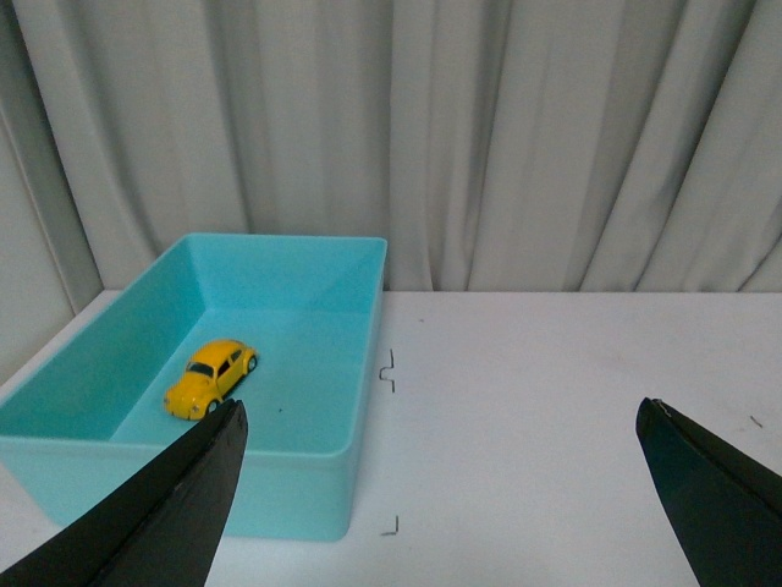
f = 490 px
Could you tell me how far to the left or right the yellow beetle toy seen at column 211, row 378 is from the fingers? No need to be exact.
0.17 m left
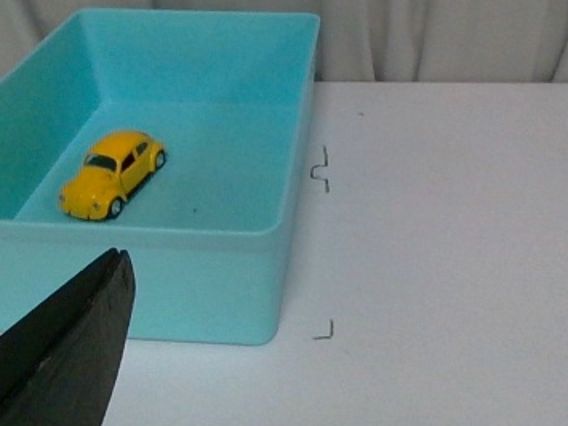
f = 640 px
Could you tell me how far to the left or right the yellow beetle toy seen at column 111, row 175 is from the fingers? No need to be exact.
0.17 m left
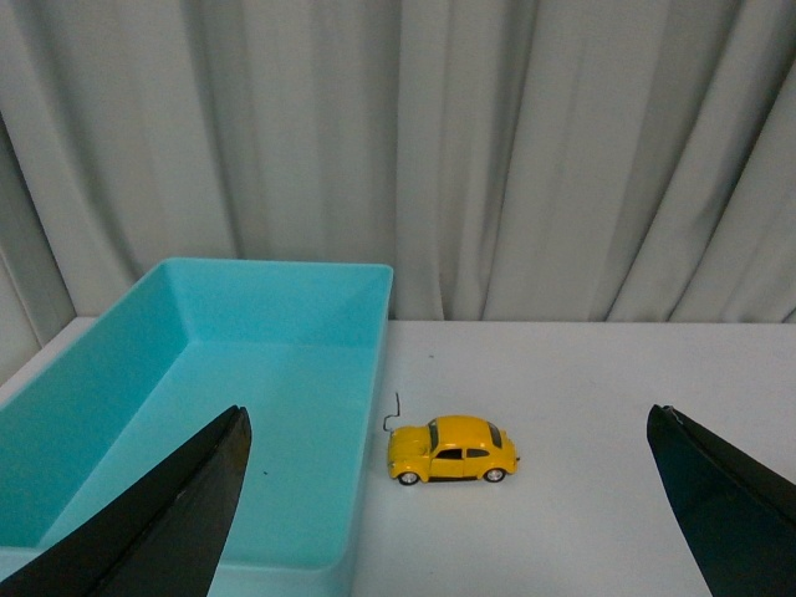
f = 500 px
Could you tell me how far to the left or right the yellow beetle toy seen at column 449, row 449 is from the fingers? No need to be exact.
0.03 m right
